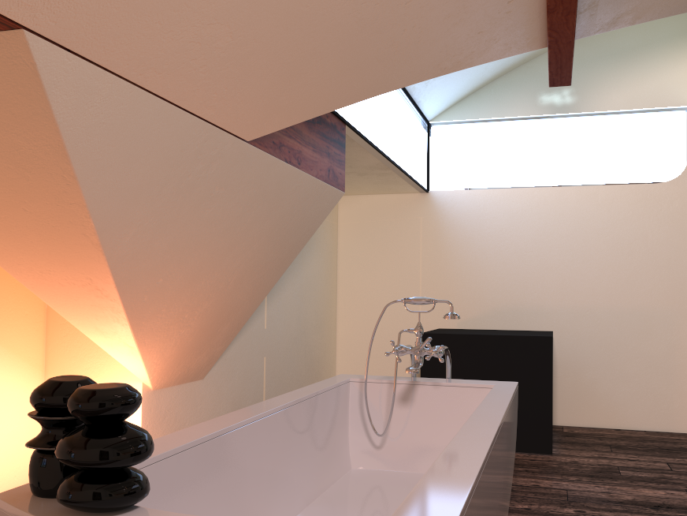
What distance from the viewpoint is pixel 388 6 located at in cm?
210

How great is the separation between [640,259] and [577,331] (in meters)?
0.74

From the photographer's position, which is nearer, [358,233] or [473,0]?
[473,0]

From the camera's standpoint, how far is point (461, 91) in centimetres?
578

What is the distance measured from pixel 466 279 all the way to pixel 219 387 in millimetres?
2589

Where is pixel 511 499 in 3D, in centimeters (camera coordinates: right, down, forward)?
(85, 122, 350)

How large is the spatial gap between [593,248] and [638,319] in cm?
65

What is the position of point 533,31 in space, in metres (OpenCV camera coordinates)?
(0.75, -0.88, 2.76)

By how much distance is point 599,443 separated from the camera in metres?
4.87

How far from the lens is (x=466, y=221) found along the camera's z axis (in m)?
5.86

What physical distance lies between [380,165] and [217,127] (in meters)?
2.60

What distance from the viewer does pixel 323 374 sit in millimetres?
5784

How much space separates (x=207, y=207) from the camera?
8.40 feet

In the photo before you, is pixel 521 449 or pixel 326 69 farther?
pixel 521 449

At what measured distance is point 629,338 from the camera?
5430 mm

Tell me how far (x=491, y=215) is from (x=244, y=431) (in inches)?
165

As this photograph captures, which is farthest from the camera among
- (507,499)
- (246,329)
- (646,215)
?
(646,215)

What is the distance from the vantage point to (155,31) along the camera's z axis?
5.52 feet

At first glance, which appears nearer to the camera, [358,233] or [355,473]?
[355,473]

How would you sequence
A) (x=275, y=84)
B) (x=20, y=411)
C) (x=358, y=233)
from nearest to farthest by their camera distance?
(x=275, y=84) → (x=20, y=411) → (x=358, y=233)

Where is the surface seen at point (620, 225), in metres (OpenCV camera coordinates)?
(2.18, -0.26, 5.51)

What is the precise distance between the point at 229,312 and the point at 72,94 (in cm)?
189

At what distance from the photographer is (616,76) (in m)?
5.63
